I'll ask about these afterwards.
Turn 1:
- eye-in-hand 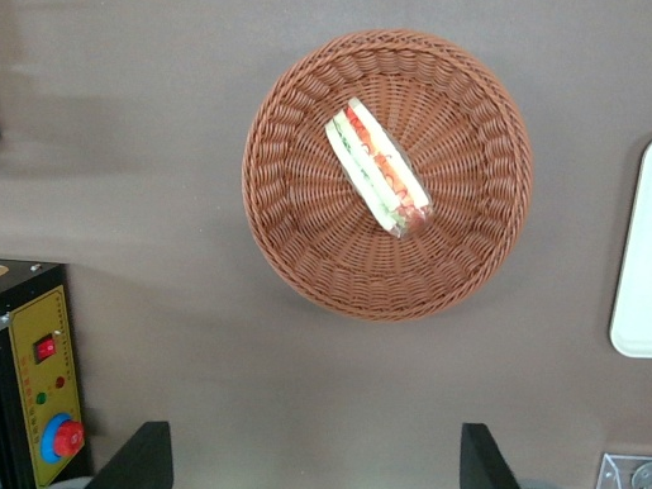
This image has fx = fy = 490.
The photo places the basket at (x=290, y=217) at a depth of 0.559 metres.
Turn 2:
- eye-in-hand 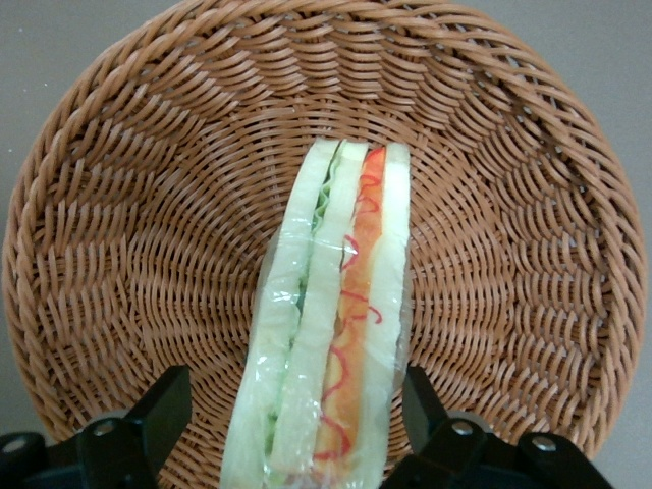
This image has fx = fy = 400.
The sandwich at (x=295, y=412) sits 0.118 metres from the camera.
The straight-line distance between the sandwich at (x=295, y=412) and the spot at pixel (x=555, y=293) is 0.147 metres.
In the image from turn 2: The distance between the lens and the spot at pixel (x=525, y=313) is 0.213 metres.
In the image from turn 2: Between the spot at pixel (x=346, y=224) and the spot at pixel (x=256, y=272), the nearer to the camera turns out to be the spot at pixel (x=346, y=224).
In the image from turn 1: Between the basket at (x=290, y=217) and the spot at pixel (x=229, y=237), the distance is 0.083 metres.
